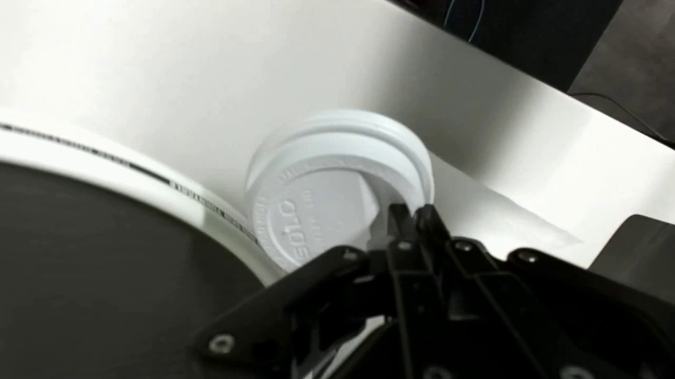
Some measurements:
**Question:** From the camera's point of view, which is nearer: pixel (x=465, y=277) or pixel (x=458, y=158)?
**Answer:** pixel (x=465, y=277)

**Question:** Tell me the distance from the viewpoint to pixel (x=474, y=55). A rough figure will do.
**Answer:** 26 centimeters

**Question:** Need depth of pixel (x=159, y=260) from the camera. A rough figure will do.
**Answer:** 23 centimeters

**Question:** What is the distance between the camera and pixel (x=271, y=62)? A rough figure will do.
**Answer:** 21 centimeters

**Question:** Estimate the camera's range to pixel (x=359, y=85). A rough figure will do.
**Answer:** 24 centimeters

